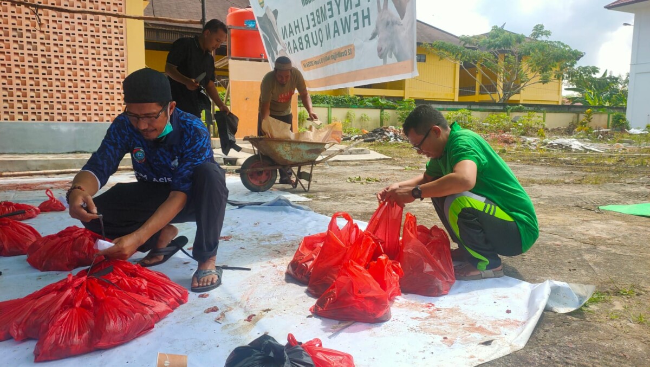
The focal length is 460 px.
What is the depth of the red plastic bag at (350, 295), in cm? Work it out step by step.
Endpoints: (310, 308), (390, 308)
True size ≈ 34.3 cm
Apparent size = 390 − 310 = 80 px
Distance = focal length × true size ÷ apparent size = 460 × 34.3 ÷ 80 = 197.2 cm
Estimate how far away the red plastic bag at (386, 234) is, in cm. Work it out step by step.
Endpoints: (394, 202), (390, 258)
True size ≈ 31.8 cm
Apparent size = √((394 − 390)² + (258 − 202)²) = 56 px
Distance = focal length × true size ÷ apparent size = 460 × 31.8 ÷ 56 = 261.2 cm
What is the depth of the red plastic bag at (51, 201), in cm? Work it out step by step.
Endpoints: (37, 207), (66, 207)
True size ≈ 24.4 cm
Apparent size = 66 − 37 = 29 px
Distance = focal length × true size ÷ apparent size = 460 × 24.4 ÷ 29 = 387.0 cm
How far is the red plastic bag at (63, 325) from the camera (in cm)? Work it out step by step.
Endpoints: (79, 288), (79, 355)
True size ≈ 24.2 cm
Apparent size = 355 − 288 = 67 px
Distance = focal length × true size ÷ apparent size = 460 × 24.2 ÷ 67 = 166.1 cm
